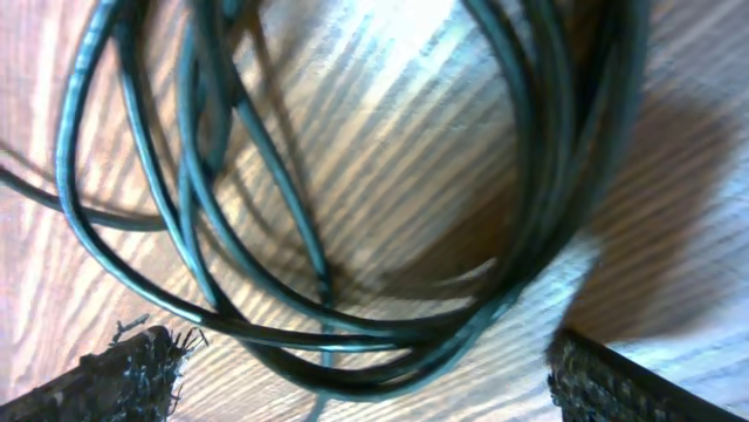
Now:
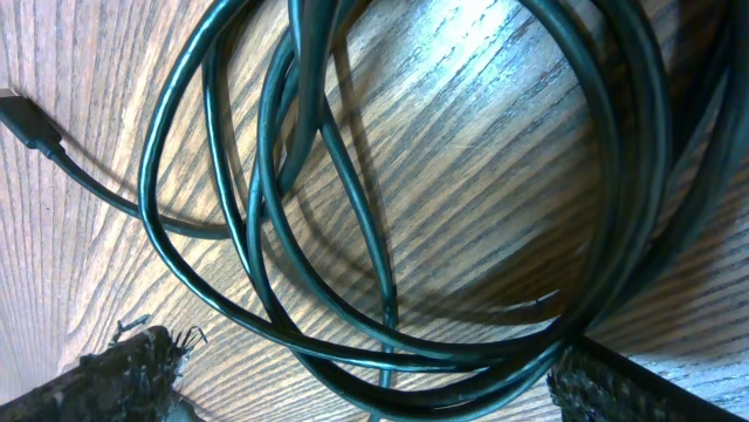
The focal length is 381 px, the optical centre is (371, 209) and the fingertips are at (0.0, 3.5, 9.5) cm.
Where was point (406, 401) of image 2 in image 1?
[352, 379]
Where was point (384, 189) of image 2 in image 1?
[301, 161]
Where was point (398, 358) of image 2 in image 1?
[340, 339]
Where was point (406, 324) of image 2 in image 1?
[343, 301]
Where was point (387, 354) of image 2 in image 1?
[330, 336]
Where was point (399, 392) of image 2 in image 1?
[345, 371]
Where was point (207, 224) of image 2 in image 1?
[137, 214]
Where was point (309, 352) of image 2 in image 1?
[254, 339]
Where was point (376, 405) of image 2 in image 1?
[323, 385]
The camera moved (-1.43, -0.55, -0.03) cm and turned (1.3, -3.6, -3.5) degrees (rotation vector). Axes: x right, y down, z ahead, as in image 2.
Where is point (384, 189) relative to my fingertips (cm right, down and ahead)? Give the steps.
Match in image 1: (301, 161)
Lens distortion: small
With the camera's turn undone = (301, 161) rotated by (-1.3, 3.6, 3.5) degrees = (328, 167)
Shift in x = 328 − 384 = -56 px
Pixels from centre = 328 − 371 = -43 px
Depth = (focal length × move right − pixels from centre × move ahead) / shift = (381 × (-1.43) − (-43) × (-0.03)) / (-56) = (-544.83 − 1.29) / (-56) = -546.12 / (-56) = 9.8 cm
Right of the camera = (x − centre x) × depth / focal length = (384 − 371) × 9.8 / 381 = 0.3 cm
Down from the camera = (y − centre y) × depth / focal length = (189 − 209) × 9.8 / 381 = -0.5 cm
From the fingertips = (right, down, depth) − fingertips = (0.3, -0.5, 9.8) − (0.0, 3.5, 9.5) = (0.3, -4.0, 0.3) cm
Would closing now pinch that exact spot? no
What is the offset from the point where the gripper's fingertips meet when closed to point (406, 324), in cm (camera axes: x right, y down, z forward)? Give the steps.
Match in image 1: (343, 301)
Lens distortion: small
With the camera's turn undone = (343, 301) rotated by (-1.3, 3.6, 3.5) degrees = (361, 309)
Shift in x = 361 − 406 = -45 px
Pixels from centre = 361 − 371 = -10 px
Depth = (focal length × move right − pixels from centre × move ahead) / shift = (381 × (-1.43) − (-10) × (-0.03)) / (-45) = (-544.83 − 0.3) / (-45) = -545.13 / (-45) = 12.1 cm
Right of the camera = (x − centre x) × depth / focal length = (406 − 371) × 12.1 / 381 = 1.1 cm
Down from the camera = (y − centre y) × depth / focal length = (324 − 209) × 12.1 / 381 = 3.7 cm
From the fingertips = (right, down, depth) − fingertips = (1.1, 3.7, 12.1) − (0.0, 3.5, 9.5) = (1.1, 0.2, 2.6) cm
Would closing now pinch that exact spot? no
